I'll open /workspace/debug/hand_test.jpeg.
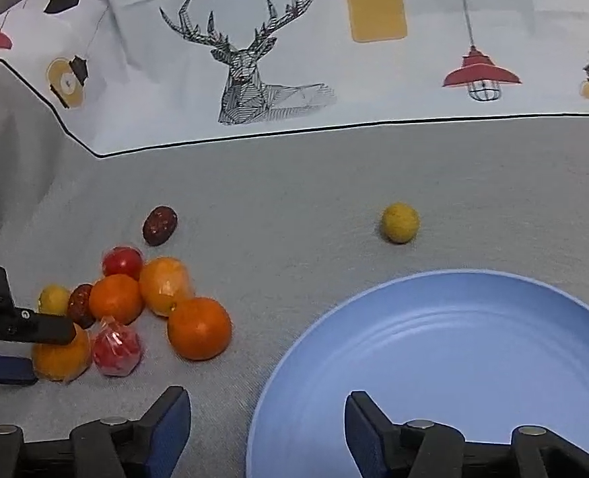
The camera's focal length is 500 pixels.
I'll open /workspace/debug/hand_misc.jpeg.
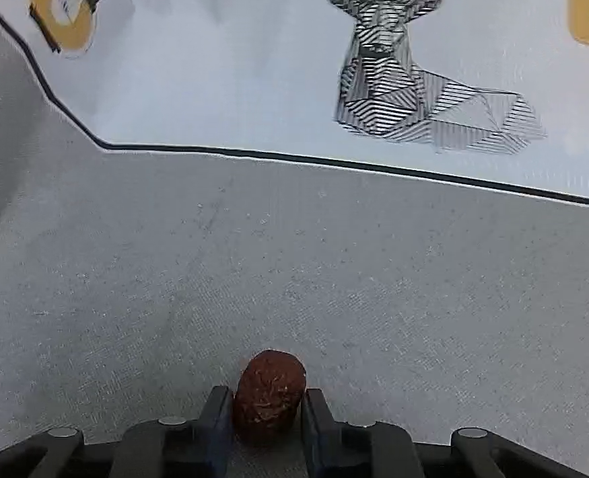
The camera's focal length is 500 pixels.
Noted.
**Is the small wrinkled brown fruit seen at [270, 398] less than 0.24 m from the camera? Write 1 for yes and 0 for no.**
1

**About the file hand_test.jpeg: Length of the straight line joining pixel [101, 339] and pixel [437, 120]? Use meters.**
0.350 m

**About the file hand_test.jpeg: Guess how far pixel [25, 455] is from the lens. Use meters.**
0.079 m

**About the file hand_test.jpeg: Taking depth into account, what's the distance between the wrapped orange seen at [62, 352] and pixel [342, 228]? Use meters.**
0.211 m

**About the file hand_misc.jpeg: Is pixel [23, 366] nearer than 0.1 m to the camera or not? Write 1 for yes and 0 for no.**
0

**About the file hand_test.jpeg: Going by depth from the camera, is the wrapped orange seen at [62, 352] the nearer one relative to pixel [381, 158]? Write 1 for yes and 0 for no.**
1

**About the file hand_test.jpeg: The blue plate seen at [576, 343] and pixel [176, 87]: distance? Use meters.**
0.506 m

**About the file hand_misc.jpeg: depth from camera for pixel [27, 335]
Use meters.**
0.197 m

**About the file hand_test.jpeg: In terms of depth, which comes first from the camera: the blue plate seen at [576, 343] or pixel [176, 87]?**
the blue plate seen at [576, 343]

